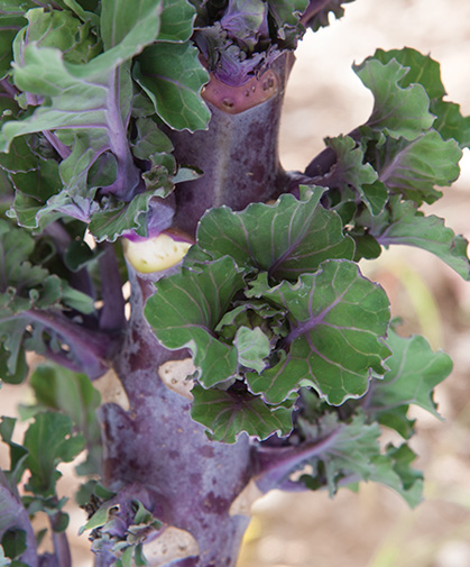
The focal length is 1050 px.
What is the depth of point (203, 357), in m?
0.221
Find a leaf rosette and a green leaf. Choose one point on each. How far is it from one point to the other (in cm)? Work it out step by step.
Leaf rosette: pixel (272, 313), depth ≈ 22.5 cm
Green leaf: pixel (277, 235), depth ≈ 22.9 cm
Gap across the image ≈ 1.7 cm
Depth gap = 22.9 - 22.5 = 0.4 cm
Total distance = √(gap across the image² + depth gap²) = √(1.7² + 0.4²) = 1.7 cm
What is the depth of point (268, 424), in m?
0.227
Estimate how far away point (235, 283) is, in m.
0.228
